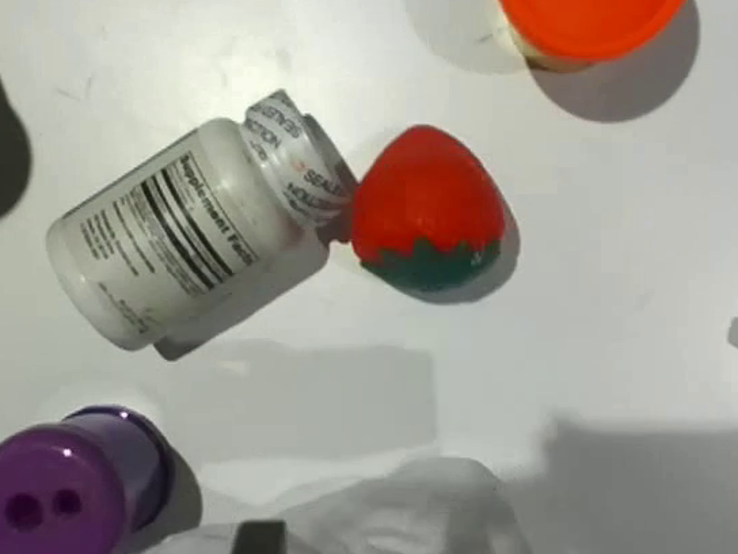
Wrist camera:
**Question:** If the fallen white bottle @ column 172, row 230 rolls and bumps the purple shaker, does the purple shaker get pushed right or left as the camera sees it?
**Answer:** left

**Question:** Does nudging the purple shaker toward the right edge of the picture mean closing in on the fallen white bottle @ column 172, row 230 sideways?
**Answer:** yes

